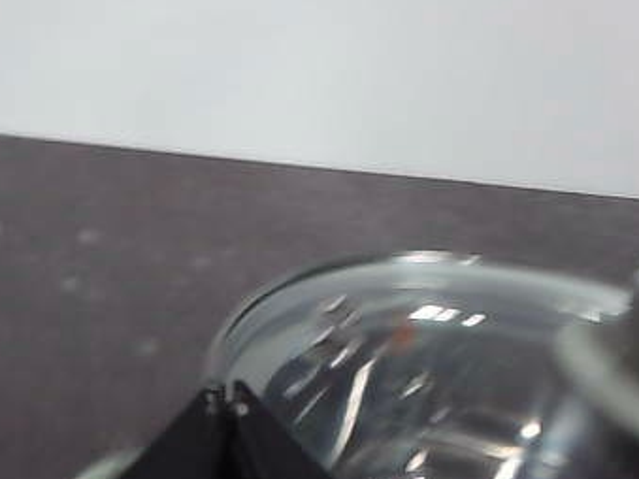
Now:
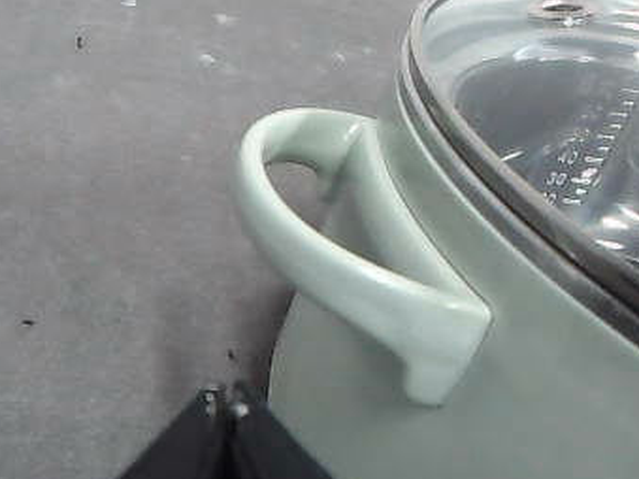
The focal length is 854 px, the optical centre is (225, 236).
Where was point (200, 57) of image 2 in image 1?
[64, 284]
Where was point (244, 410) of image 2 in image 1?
on the gripper
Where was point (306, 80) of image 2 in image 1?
[168, 294]
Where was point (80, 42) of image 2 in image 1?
out of view
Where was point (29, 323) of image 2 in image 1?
out of view
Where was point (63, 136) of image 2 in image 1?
out of view
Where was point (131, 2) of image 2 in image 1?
out of view
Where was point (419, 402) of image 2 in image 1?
out of view
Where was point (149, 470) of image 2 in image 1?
on the gripper
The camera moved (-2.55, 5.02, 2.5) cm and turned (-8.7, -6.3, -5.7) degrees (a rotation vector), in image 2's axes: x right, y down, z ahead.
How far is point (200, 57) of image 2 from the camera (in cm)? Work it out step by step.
In image 1: (64, 284)
Lens distortion: small
Without the rotation = (64, 284) rotated by (8.7, 6.3, 5.7) degrees = (162, 143)
Parallax in y = 143 - 57 = 86 px
Pixels from centre = 143 - 236 = -93 px
Depth = (focal length × move down - pixels from centre × move ahead) / parallax = (854 × 5.02 - (-93) × 2.5) / 86 = (4287.08 - (-232.5)) / 86 = 4519.58 / 86 = 52.6 cm
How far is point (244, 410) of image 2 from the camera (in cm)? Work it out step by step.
In image 1: it moves with the camera, so can't triangulate
Estimated depth ≈ 11.8 cm
